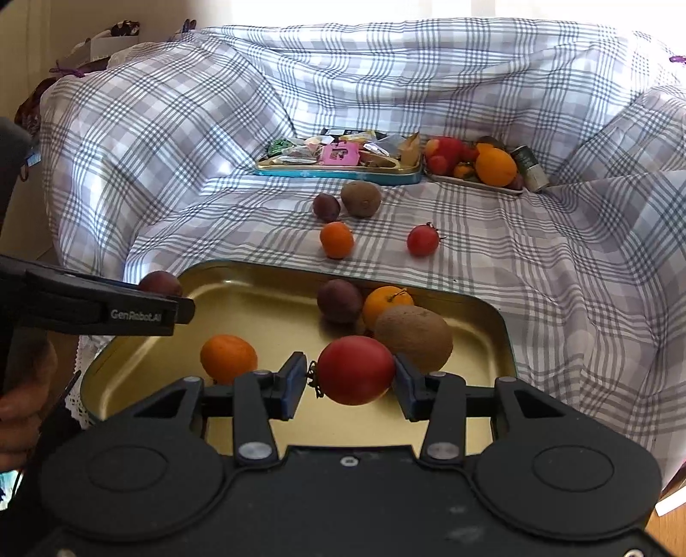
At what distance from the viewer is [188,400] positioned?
7.2 centimetres

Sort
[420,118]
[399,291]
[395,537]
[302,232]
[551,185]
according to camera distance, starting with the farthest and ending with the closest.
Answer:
1. [420,118]
2. [551,185]
3. [302,232]
4. [399,291]
5. [395,537]

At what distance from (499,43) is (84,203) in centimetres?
80.1

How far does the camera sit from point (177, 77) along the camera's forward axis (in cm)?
48.1

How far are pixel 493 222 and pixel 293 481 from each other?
0.435 m

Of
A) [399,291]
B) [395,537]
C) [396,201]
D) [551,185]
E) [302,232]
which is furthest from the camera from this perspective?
[551,185]

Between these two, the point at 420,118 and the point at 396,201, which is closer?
the point at 396,201

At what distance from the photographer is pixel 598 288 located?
29.6 cm

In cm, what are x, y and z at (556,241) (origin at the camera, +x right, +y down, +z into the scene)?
(27.5, -5.6, 36.5)

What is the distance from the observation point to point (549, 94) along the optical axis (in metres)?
0.445

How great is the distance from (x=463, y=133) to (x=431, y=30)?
0.774 feet

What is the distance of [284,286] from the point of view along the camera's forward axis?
1.032 ft

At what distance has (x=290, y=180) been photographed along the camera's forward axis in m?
0.525

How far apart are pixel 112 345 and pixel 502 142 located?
725 millimetres

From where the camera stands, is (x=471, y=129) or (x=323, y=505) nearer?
(x=323, y=505)

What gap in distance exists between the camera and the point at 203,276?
318 mm

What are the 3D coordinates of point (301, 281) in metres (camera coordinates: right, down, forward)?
(-0.048, -0.001, 0.308)

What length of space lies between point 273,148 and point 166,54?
1.211ft

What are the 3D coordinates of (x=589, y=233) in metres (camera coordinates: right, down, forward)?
(0.375, -0.078, 0.398)

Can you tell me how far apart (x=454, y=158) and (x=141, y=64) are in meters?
0.663

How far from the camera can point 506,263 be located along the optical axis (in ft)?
1.107

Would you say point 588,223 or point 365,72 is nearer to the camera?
point 588,223

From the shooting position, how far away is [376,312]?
0.861ft
